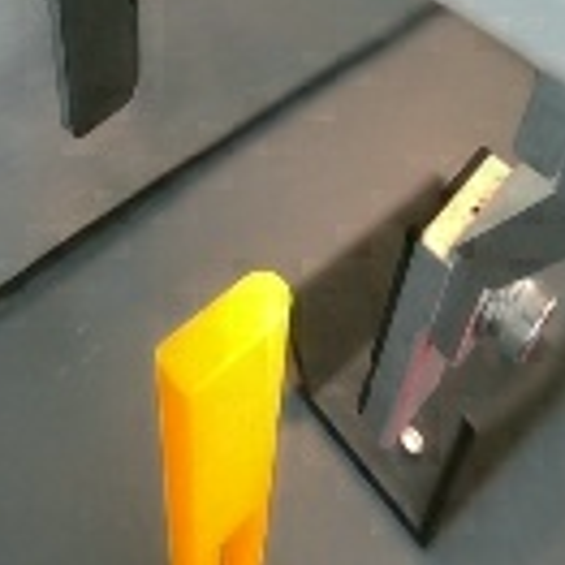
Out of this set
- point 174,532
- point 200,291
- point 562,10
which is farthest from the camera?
point 200,291

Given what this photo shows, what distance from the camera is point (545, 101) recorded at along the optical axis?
0.322 ft

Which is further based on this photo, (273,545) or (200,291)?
(200,291)

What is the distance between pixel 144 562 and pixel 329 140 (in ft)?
0.834

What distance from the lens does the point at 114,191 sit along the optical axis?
402mm

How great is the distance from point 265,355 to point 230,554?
100 millimetres

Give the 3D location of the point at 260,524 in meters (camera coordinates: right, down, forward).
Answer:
(-0.008, 0.067, 0.247)

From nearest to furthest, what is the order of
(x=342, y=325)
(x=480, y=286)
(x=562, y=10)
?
(x=562, y=10) < (x=480, y=286) < (x=342, y=325)

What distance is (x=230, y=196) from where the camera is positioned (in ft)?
1.410

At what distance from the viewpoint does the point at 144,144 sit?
1.357 ft

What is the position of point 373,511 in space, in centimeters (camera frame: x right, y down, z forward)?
(4.2, 8.2, 32.4)

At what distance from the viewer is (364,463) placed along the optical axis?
33.0 cm

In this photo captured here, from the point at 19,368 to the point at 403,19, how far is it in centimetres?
34.5

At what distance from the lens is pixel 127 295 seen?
1.247 ft

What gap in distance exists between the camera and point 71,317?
1.208 ft

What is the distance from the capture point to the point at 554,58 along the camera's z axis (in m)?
0.074

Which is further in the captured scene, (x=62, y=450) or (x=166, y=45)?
(x=166, y=45)

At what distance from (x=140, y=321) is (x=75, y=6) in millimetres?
253

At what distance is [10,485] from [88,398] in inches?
2.05

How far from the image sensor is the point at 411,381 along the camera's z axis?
119mm

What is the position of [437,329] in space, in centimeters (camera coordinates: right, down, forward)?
(2.4, 0.6, 11.1)

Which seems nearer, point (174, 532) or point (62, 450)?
point (174, 532)

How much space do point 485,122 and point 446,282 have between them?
1.336ft
